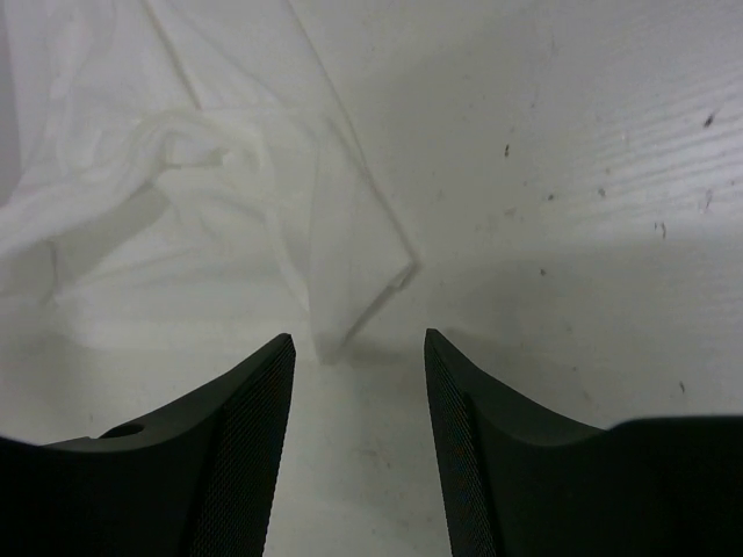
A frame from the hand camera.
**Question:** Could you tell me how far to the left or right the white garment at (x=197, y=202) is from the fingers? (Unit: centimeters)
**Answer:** left by 8 cm

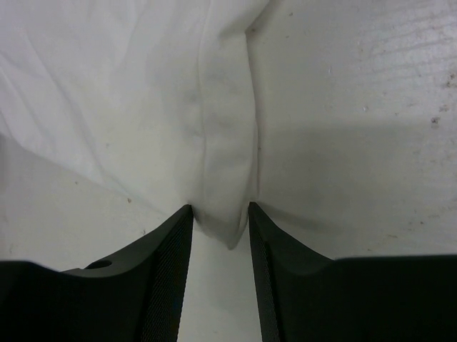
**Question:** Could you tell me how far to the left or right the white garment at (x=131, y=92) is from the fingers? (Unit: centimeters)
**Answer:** left by 6 cm

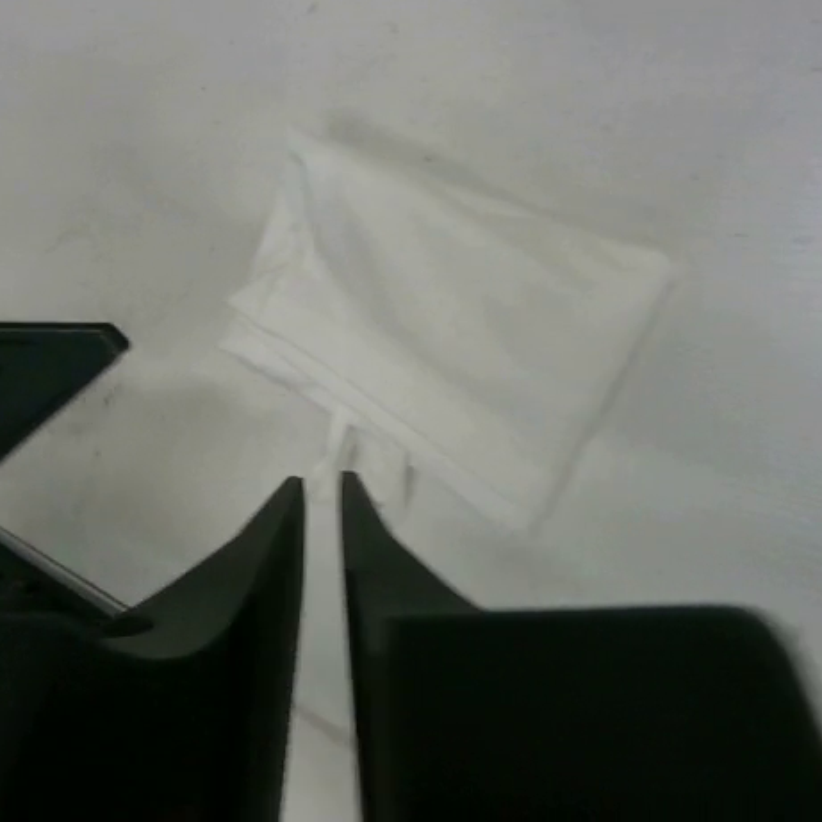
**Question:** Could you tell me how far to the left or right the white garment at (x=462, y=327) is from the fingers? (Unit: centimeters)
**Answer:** right by 5 cm

